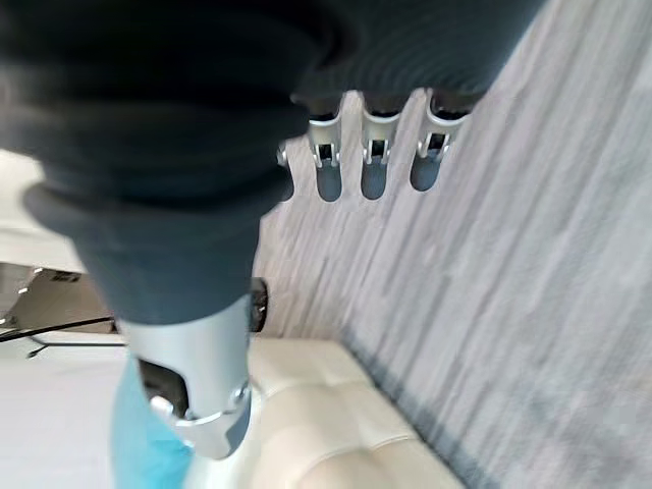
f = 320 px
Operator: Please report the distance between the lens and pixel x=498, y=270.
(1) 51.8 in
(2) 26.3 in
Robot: 2
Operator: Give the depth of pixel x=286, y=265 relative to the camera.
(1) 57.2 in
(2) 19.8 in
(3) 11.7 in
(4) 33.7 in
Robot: 1
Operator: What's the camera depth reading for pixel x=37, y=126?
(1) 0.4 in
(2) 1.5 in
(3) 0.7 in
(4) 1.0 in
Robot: 2
